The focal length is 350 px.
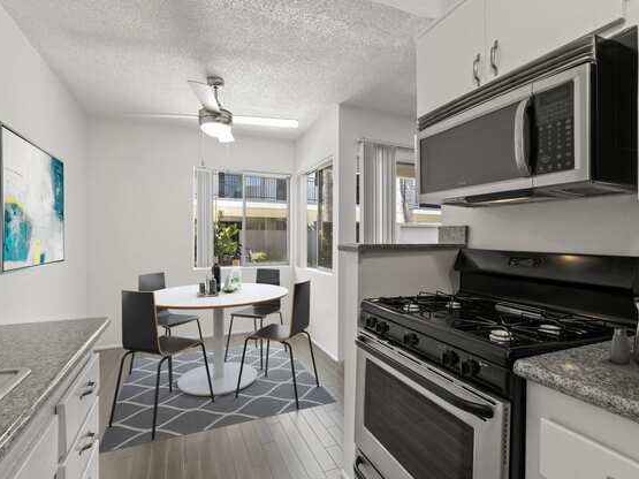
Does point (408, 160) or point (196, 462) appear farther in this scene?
point (408, 160)

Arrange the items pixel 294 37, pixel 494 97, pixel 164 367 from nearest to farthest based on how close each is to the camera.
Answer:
pixel 494 97
pixel 294 37
pixel 164 367

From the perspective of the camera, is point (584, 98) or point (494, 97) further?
point (494, 97)

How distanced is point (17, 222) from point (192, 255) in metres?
2.14

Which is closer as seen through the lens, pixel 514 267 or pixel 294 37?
pixel 514 267

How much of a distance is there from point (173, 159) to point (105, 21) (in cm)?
218

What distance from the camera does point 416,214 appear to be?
4.16 metres

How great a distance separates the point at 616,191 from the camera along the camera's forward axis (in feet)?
3.91

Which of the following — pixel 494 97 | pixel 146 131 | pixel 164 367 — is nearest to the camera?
pixel 494 97

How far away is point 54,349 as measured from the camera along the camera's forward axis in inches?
45.6

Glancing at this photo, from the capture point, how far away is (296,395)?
104 inches

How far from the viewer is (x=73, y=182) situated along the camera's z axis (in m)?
3.58

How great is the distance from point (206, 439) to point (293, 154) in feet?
12.0

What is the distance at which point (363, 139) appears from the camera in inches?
145

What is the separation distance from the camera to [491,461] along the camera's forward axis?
3.24ft

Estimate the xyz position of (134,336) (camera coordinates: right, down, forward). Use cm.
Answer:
(-129, 68, 249)

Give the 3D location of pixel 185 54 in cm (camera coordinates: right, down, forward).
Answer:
(-100, -139, 266)

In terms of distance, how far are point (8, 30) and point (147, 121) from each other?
189 cm

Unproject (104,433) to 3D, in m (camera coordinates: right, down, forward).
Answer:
(-1.41, 1.28, 2.36)

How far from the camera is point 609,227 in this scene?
52.2 inches

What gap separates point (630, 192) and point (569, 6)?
67cm

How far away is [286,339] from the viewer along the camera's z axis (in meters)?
2.76

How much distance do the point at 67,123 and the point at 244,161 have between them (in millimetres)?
1901
